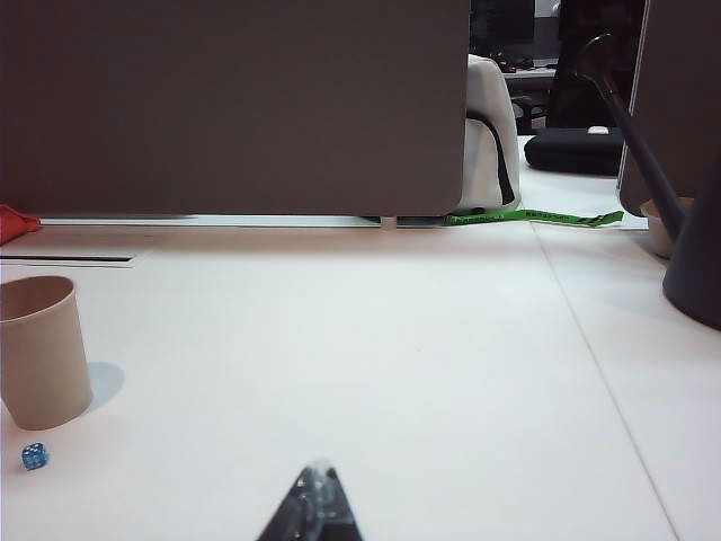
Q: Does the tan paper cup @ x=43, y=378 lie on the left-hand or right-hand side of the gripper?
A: left
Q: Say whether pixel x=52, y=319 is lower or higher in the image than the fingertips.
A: higher
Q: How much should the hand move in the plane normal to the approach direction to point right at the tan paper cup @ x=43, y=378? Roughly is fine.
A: left by 22 cm and down by 17 cm
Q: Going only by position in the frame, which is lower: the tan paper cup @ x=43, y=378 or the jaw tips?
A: the jaw tips
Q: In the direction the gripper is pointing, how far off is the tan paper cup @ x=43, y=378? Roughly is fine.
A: 19 cm
